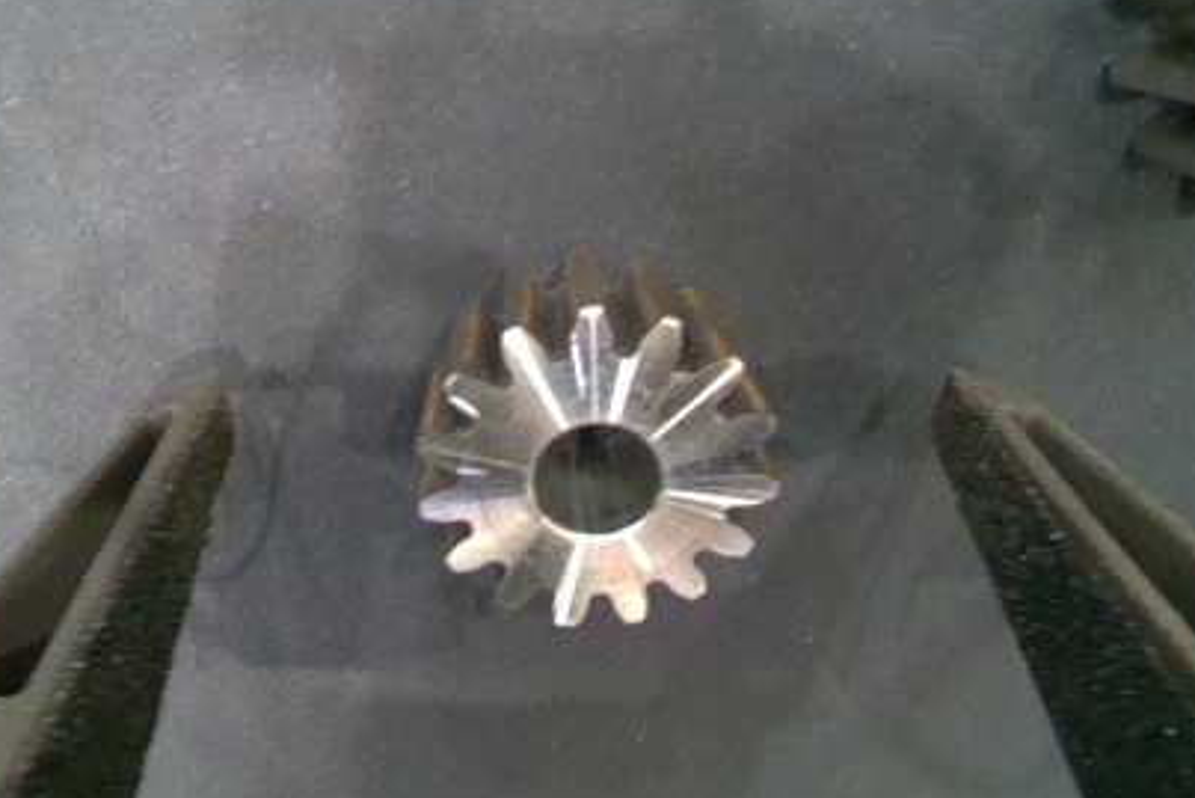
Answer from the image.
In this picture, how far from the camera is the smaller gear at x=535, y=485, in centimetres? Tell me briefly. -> The z-distance from the camera to the smaller gear at x=535, y=485 is 10.7 centimetres.
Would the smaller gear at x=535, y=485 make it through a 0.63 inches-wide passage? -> No
